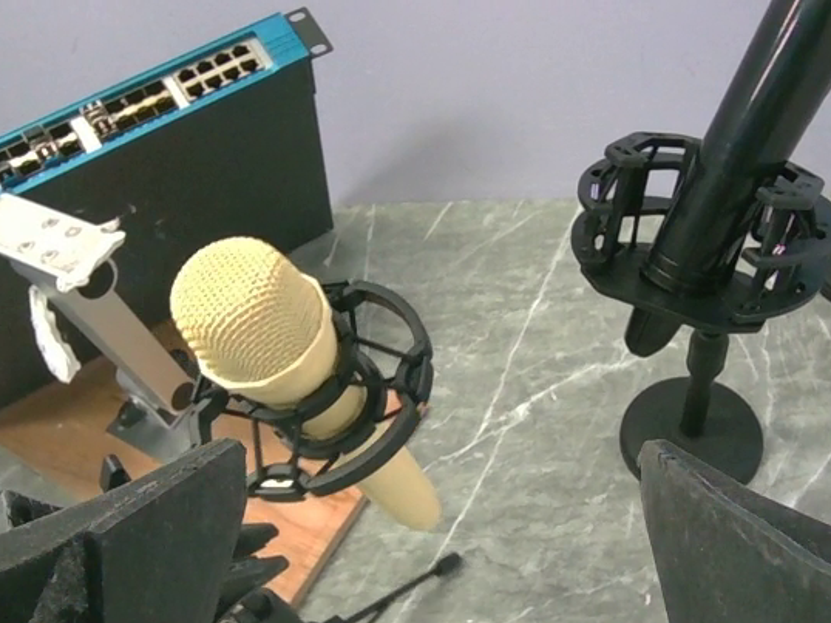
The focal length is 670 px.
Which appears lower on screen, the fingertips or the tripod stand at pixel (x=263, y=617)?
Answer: The tripod stand at pixel (x=263, y=617)
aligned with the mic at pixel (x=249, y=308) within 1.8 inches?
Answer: No
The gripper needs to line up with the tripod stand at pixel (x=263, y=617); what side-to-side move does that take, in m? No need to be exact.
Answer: left: 0.10
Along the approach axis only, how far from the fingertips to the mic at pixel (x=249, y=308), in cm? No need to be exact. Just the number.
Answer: 8
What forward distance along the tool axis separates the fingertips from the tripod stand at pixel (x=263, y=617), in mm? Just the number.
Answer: 46
